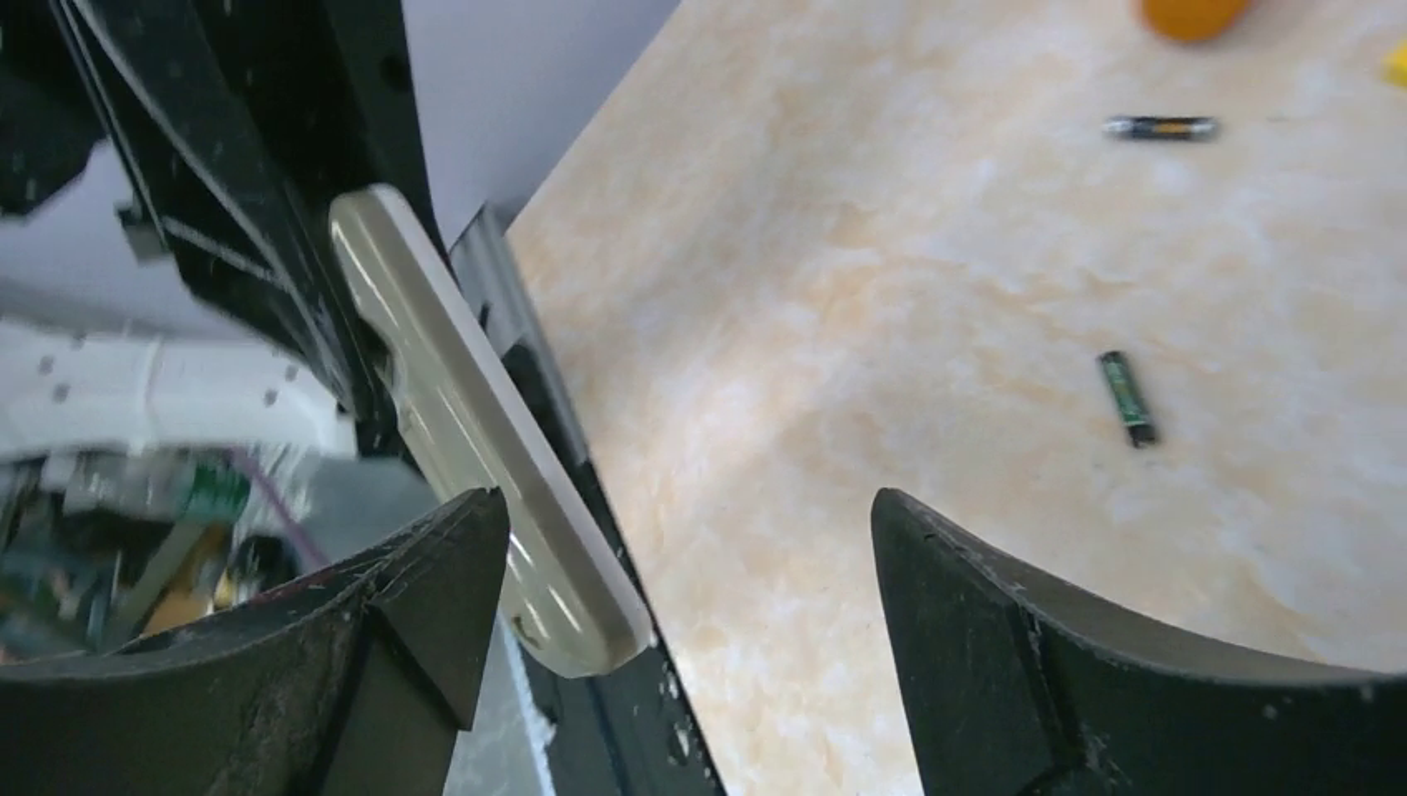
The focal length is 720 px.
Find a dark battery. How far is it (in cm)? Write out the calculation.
Position in the image: (1115, 368)
Edge pixels: (1109, 351), (1147, 445)
Size in the image = √((1147 − 1109)² + (445 − 351)²) = 101 px
True size ≈ 4.3 cm
Distance from the camera = focal length × true size / size in the image = 720 × 4.3 / 101 = 30.7 cm
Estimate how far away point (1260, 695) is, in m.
0.04
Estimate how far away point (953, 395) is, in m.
0.36
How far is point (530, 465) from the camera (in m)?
0.16
